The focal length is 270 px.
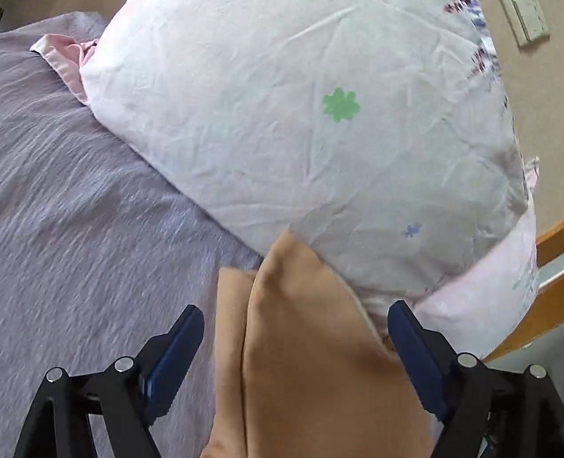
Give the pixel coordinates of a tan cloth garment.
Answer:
[307,371]

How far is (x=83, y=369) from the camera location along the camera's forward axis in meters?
0.10

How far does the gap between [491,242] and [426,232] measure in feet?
0.61

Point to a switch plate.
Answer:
[525,16]

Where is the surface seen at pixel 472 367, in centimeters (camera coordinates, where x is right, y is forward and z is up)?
(5.8, 6.1, -4.3)

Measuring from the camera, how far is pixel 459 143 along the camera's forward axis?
0.644 feet

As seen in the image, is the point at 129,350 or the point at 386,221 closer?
the point at 129,350

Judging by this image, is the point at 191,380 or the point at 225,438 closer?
the point at 225,438

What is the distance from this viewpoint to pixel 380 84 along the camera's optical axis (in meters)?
0.16

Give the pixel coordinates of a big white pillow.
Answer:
(299, 114)

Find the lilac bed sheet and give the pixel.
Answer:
(50, 220)

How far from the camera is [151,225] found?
17.5 cm

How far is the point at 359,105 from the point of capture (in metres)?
0.17

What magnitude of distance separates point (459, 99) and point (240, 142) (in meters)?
0.18

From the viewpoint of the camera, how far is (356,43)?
147mm

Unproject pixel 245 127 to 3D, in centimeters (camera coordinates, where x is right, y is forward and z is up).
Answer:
(-2.4, 16.7, 6.5)

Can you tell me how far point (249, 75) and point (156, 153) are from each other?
3.48 inches

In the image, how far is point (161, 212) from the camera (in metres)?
0.18

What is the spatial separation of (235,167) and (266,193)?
0.096 feet

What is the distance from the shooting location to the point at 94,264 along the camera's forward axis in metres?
0.13

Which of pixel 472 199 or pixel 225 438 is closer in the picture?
pixel 225 438
